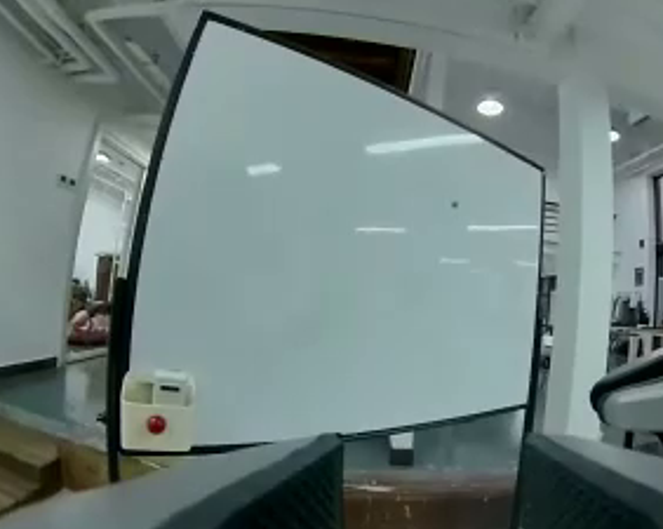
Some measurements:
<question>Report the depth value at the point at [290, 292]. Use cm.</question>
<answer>77.4cm</answer>
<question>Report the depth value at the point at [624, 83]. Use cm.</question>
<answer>158.7cm</answer>
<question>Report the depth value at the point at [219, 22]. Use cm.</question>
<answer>71.9cm</answer>
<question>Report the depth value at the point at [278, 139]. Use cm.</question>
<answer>77.3cm</answer>
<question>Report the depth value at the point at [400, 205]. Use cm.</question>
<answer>89.2cm</answer>
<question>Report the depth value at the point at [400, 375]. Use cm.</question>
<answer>87.1cm</answer>
